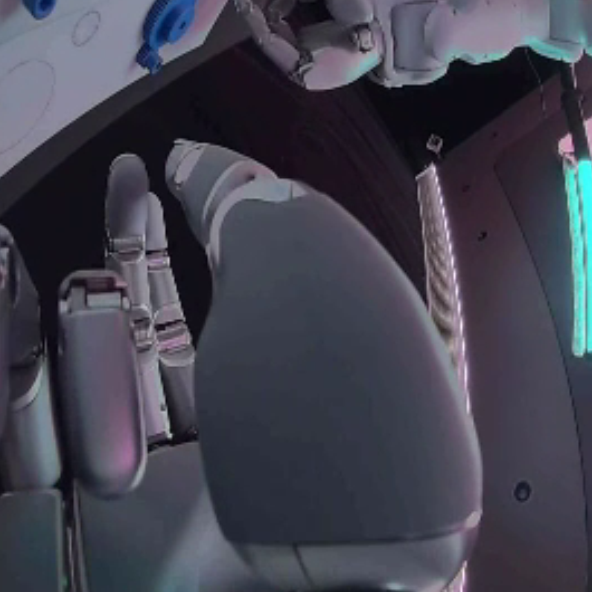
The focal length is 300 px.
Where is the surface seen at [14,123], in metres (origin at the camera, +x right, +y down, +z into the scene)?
(-0.168, -0.084, 0.116)

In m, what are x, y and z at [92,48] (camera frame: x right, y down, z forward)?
(-0.133, -0.137, 0.144)

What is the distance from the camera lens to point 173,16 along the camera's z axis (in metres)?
0.19

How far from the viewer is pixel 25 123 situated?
0.13 meters

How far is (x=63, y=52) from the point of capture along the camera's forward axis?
120mm

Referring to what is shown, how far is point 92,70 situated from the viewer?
6.30 inches

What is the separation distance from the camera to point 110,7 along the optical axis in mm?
133

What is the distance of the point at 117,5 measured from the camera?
0.14 m

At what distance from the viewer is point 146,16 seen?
17.5cm

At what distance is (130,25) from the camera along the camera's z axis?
165 mm

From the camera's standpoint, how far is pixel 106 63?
0.17 m
